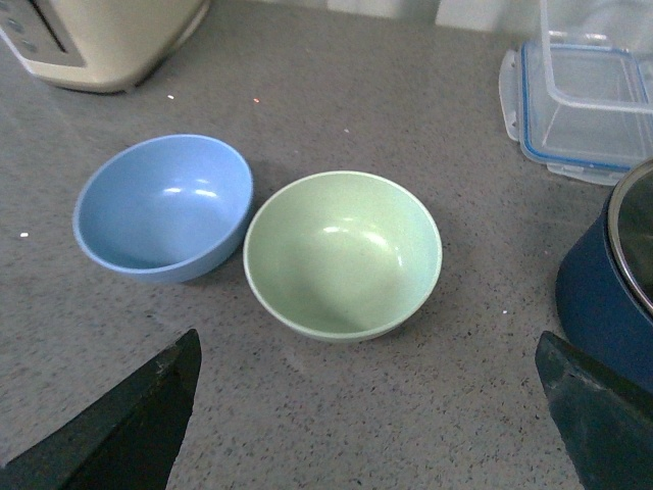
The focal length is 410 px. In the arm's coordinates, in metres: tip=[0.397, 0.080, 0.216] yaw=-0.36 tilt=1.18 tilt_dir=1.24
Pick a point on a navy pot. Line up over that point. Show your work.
Navy pot: at (606, 321)
Going straight down, the gripper lands at: (356, 470)
Gap right in the image ≈ 0.154 m
Gap up in the image ≈ 0.074 m
Image right, in the arm's axes = (cos(yaw), sin(yaw)) = (cos(-0.36), sin(-0.36)) = (0.936, -0.352)
Image up, in the arm's axes = (-sin(yaw), cos(yaw)) = (0.352, 0.936)
Move = gap right · image right + gap up · image up = 0.154 · (0.936, -0.352) + 0.074 · (0.352, 0.936) = (0.170, 0.015) m
Goal = tip + move = (0.397, 0.080) + (0.170, 0.015) = (0.567, 0.095) m
Distance to move = √(0.170² + 0.015²) = 0.171 m
Lined up already (within 0.02 m)? 0.171 ≥ 0.02, so no
